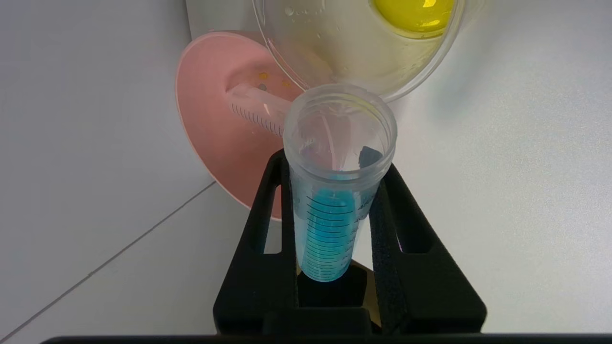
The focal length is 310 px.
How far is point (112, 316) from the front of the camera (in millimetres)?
370

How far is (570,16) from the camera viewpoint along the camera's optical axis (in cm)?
15.5

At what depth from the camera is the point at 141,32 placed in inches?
10.53

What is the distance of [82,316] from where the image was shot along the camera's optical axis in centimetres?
33.3

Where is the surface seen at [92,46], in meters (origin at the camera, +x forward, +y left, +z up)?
(0.239, 0.165, 0.096)

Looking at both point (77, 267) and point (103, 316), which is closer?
point (77, 267)

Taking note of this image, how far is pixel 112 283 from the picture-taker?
35.1 cm

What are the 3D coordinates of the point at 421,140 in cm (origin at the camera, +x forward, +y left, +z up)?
(23.7, -9.1, 2.3)

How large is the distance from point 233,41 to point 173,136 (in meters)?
0.181

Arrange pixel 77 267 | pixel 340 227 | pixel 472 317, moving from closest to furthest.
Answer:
pixel 472 317
pixel 340 227
pixel 77 267

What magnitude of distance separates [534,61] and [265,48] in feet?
0.499

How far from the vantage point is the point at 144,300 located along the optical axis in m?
0.410

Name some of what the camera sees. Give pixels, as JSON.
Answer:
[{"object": "clear graduated tube", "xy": [253, 110]}, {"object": "beaker", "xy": [335, 57]}]

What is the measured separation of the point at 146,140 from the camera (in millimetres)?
317

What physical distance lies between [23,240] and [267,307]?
11.52 inches

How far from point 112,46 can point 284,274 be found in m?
0.266

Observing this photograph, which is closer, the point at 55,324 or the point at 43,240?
the point at 43,240

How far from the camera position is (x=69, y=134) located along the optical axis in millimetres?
251
